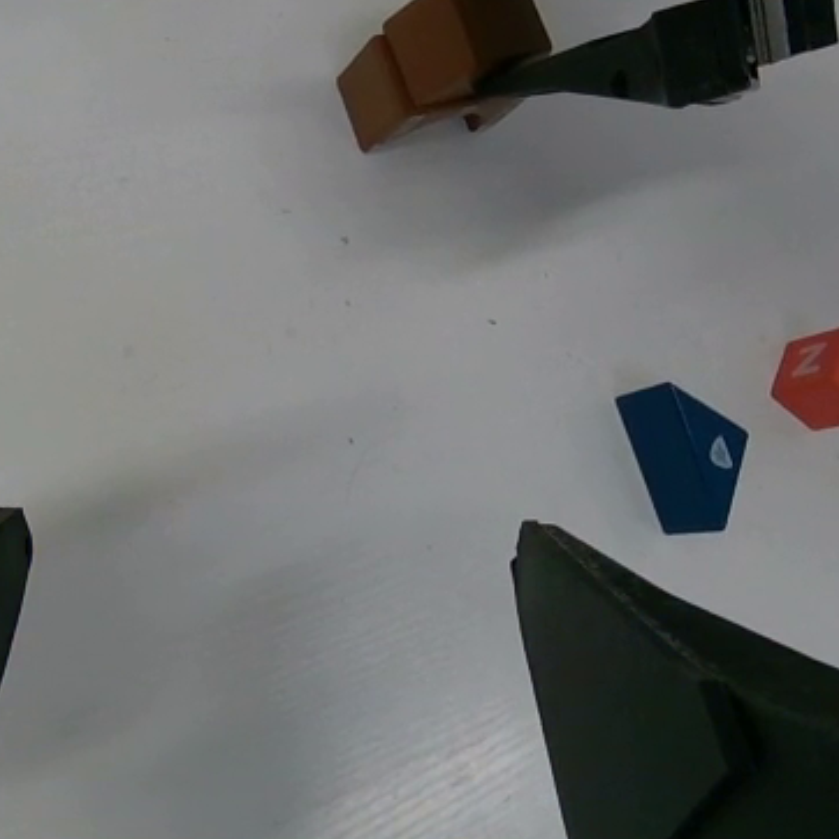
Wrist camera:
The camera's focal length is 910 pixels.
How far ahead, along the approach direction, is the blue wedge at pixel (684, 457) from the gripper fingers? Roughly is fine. Around 0.12 meters.
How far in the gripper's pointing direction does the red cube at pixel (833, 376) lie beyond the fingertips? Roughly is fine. Around 0.17 meters.
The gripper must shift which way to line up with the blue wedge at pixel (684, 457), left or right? Right.
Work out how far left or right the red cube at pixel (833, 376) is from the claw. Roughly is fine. Right: 0.22 meters.
